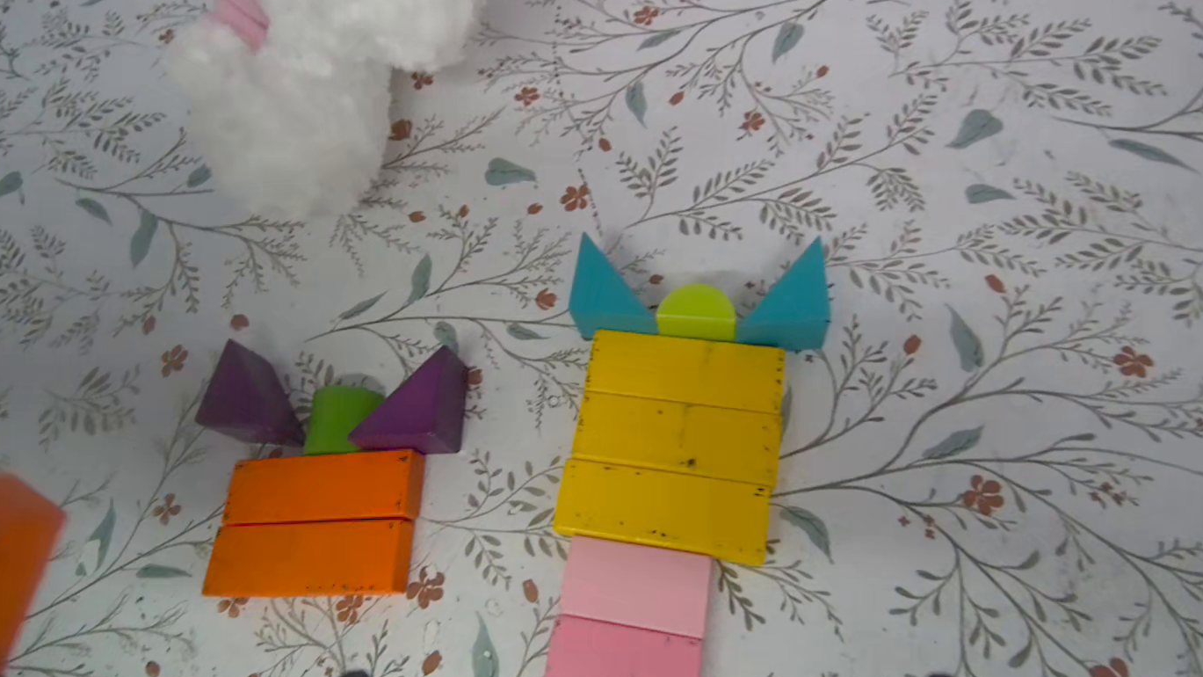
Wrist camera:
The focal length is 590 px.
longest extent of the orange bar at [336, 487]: 9.3 cm.
